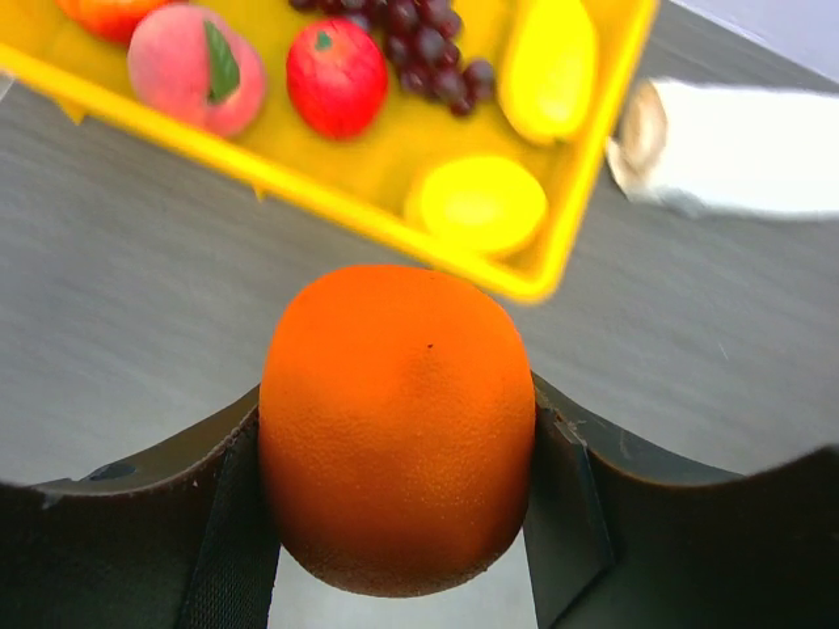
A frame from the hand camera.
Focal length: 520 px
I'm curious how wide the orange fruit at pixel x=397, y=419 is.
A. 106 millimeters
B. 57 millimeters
B
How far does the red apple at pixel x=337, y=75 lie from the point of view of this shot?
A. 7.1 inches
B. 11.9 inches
B
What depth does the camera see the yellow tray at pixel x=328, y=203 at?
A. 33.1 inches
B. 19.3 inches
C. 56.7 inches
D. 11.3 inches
D
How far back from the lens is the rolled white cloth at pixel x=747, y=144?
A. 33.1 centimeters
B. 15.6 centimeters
A
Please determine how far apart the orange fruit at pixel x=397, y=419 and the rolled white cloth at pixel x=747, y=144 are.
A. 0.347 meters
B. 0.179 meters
A
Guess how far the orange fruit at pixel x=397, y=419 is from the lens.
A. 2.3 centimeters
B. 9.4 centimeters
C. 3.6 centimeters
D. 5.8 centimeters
B
